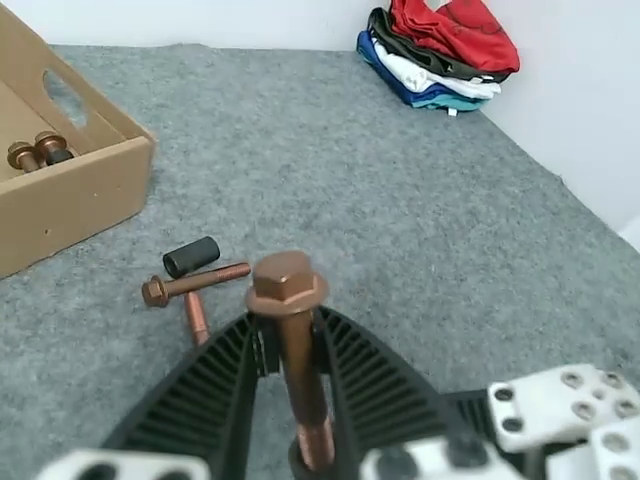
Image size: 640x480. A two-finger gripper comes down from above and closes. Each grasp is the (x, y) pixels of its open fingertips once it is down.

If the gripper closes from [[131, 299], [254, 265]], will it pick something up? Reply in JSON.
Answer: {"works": true}

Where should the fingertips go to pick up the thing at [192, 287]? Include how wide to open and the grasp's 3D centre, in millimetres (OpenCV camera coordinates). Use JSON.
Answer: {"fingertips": [[133, 308], [238, 253]], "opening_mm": 84, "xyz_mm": [-85, 26, 302]}

